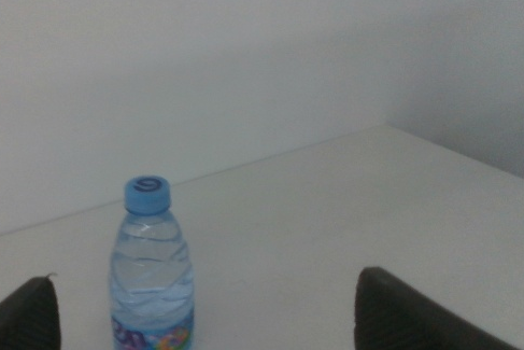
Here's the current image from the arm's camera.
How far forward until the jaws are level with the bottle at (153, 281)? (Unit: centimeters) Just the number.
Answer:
18.6
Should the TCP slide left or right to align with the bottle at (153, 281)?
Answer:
left
